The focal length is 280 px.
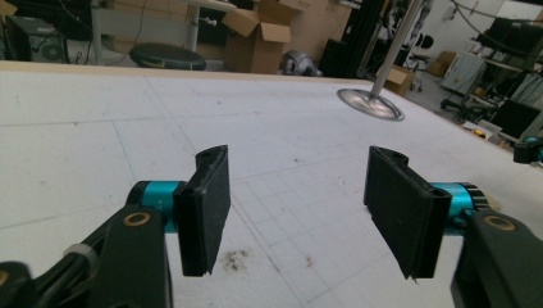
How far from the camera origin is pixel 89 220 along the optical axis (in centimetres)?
19.0

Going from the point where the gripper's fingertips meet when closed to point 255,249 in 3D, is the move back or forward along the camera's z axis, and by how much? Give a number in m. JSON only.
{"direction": "forward", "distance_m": 0.091}

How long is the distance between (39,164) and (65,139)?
1.58 inches

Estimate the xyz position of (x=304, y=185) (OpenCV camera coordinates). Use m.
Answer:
(0.033, 0.033, 0.287)

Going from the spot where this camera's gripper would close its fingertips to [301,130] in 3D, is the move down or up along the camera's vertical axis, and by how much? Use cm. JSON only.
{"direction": "up", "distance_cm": 4.1}

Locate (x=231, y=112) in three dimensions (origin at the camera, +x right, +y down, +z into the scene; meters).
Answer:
(-0.057, -0.058, 0.389)

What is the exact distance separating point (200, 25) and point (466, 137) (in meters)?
2.41

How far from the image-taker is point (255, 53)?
7.358 feet

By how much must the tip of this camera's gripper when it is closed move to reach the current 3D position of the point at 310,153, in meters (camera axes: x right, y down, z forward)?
(0.039, -0.008, 0.234)

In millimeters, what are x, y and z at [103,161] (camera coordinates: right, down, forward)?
(-148, 6, 243)

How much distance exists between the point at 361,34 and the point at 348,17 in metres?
2.16

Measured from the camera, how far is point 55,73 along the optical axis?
1.167ft

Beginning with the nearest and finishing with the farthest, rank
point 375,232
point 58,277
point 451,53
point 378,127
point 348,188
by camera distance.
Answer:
point 58,277 → point 375,232 → point 348,188 → point 378,127 → point 451,53

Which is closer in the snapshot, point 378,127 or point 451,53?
point 378,127

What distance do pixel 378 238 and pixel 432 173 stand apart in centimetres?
19.5

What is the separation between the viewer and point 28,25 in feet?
4.46

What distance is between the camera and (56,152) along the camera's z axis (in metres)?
0.24

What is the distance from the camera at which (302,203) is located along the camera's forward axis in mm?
263

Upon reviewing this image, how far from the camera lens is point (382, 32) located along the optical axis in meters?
3.59

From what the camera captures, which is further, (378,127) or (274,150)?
(378,127)

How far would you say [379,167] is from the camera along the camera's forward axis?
3.71 inches

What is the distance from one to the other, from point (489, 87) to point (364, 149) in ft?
12.54

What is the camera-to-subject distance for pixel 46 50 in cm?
134.5

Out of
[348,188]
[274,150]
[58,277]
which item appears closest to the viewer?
[58,277]

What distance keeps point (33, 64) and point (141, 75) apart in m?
0.13

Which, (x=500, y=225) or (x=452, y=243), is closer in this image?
(x=500, y=225)

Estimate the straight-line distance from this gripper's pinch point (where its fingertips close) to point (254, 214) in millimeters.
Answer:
131
